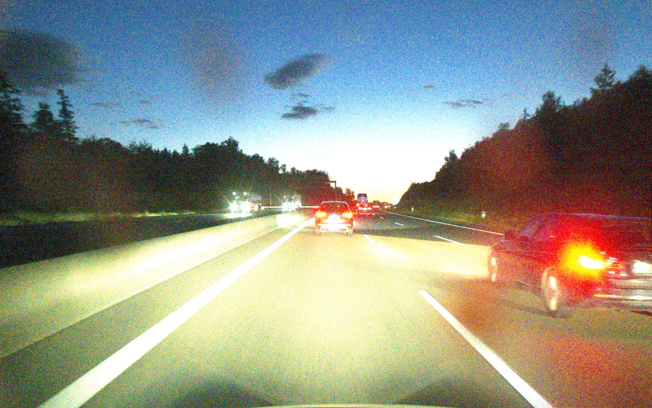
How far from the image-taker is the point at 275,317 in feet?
24.4

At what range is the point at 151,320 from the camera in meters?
7.15

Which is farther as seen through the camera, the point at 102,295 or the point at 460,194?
the point at 460,194

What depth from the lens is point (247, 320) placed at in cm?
728

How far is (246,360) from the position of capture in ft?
17.5

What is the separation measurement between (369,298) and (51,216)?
48259mm

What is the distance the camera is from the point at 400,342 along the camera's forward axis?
6196 millimetres

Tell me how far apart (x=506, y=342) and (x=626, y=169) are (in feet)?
114

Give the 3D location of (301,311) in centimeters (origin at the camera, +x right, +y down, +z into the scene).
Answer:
(-44, 151, 787)

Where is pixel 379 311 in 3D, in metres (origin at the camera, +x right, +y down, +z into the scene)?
(0.71, 1.54, 8.00)

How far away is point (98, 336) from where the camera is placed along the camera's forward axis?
6220mm

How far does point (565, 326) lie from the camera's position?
7111 millimetres

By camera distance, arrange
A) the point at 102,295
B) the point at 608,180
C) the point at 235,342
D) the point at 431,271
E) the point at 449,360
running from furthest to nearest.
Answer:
the point at 608,180 → the point at 431,271 → the point at 102,295 → the point at 235,342 → the point at 449,360

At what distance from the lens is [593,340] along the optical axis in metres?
6.34

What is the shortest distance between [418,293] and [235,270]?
4.70 meters

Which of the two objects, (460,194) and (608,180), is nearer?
(608,180)

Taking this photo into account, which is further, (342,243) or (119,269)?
(342,243)

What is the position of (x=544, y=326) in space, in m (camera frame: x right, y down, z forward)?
(2.77, 1.55, 7.12)

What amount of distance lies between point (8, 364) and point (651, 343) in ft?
22.2

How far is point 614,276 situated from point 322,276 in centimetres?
647

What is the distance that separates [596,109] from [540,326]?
63.5 meters

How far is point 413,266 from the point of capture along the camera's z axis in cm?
1376

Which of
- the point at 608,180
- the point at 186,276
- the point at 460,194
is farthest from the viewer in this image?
the point at 460,194
